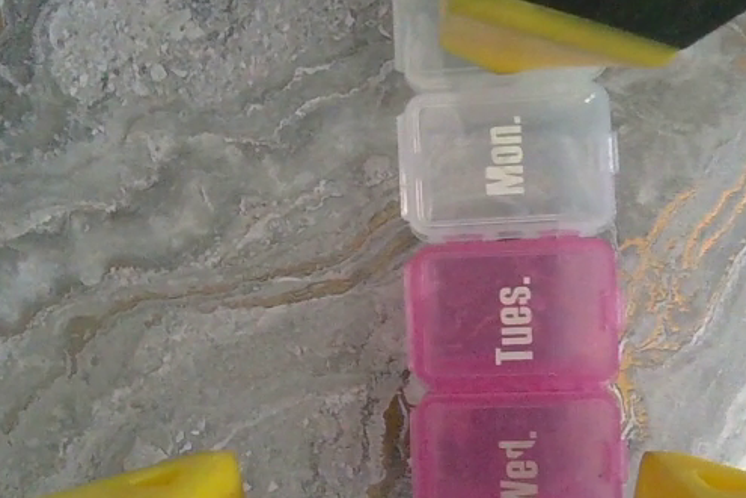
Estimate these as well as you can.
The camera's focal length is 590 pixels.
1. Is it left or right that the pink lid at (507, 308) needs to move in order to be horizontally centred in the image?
left
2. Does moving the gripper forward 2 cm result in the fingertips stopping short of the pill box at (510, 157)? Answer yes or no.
Yes
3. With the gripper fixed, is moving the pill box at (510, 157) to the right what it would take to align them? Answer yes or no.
No
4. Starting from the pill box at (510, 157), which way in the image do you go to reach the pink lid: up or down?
down
